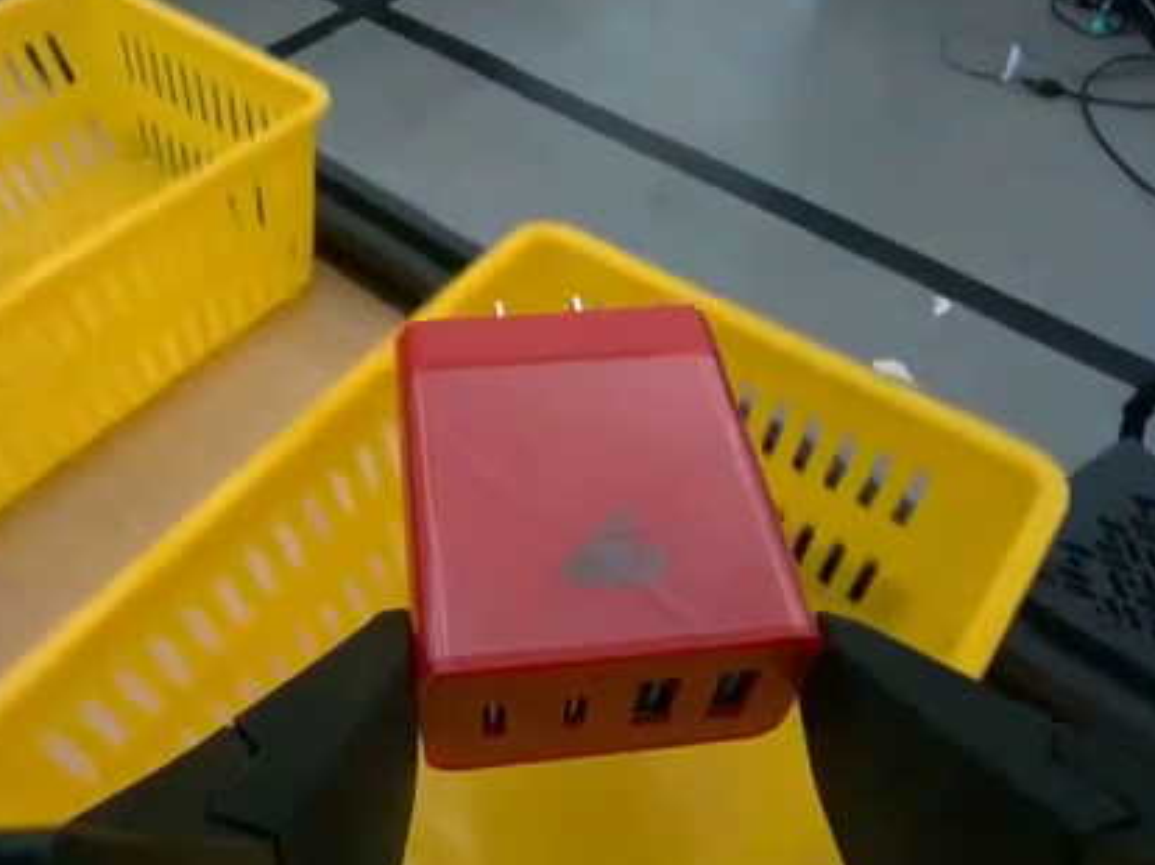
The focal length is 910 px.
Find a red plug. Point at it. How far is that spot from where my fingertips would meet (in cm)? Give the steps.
Where the fingertips would meet: at (607, 645), depth ≈ 10.9 cm
Red plug: at (617, 637), depth ≈ 9.9 cm
Ahead = object depth - fingertip depth = 9.9 - 10.9 = -1.0 cm
Right of the fingertips ≈ 0.0 cm
Down from the fingertips ≈ -0.3 cm
Straight-line distance = sqrt(ahead^2 + right^2 + down^2) = sqrt((-1.0)^2 + 0.0^2 + (-0.3)^2) = 1.0 cm
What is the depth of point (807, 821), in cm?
17.0
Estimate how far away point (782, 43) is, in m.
1.93
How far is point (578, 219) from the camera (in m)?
1.62
